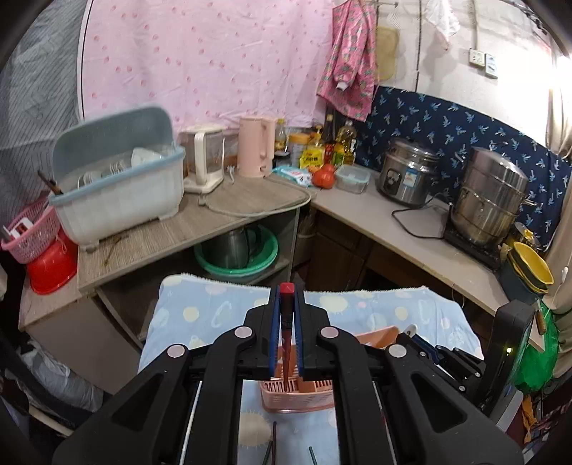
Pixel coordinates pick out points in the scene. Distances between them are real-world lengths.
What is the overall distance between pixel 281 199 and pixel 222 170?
26.4cm

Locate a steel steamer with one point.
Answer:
(490, 200)

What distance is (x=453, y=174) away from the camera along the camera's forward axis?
85.8 centimetres

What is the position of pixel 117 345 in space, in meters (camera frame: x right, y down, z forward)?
(-0.585, 0.392, 0.517)

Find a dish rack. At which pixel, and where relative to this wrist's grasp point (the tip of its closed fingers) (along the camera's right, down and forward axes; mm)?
[118, 182], offset (-397, -152, 268)

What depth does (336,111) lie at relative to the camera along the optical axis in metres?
1.099

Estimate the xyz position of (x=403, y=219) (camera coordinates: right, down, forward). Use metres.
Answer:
(0.450, -0.048, 0.764)

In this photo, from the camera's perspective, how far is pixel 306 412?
0.874ft

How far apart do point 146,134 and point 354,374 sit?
0.768m

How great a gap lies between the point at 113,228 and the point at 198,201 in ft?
0.944

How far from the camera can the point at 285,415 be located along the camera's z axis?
0.857ft

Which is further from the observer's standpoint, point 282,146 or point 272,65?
point 282,146

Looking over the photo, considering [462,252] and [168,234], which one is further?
[462,252]

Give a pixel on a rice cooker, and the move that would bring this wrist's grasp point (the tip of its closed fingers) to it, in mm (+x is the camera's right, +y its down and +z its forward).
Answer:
(408,171), offset (495, -281, 646)

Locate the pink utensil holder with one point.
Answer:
(296, 393)

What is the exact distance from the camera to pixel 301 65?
914 mm

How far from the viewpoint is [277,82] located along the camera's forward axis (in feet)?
2.861

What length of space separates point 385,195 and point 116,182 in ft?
3.306

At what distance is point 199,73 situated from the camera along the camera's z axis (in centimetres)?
60.4

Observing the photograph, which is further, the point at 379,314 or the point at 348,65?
the point at 348,65

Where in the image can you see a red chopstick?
(286, 343)

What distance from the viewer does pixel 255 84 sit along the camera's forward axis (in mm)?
802
